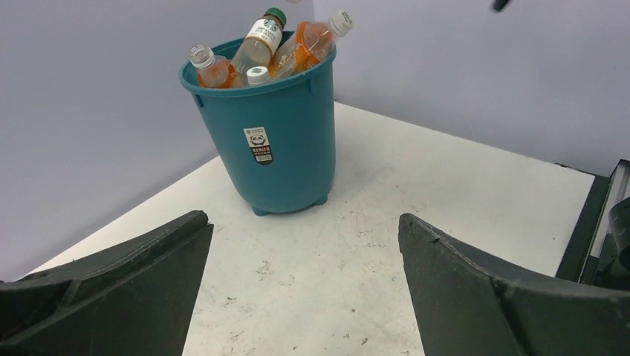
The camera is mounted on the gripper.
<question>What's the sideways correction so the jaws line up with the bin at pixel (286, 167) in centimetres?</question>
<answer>left 4.0 centimetres</answer>
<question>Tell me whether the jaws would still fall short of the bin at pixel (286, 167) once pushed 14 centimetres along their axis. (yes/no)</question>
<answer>yes</answer>
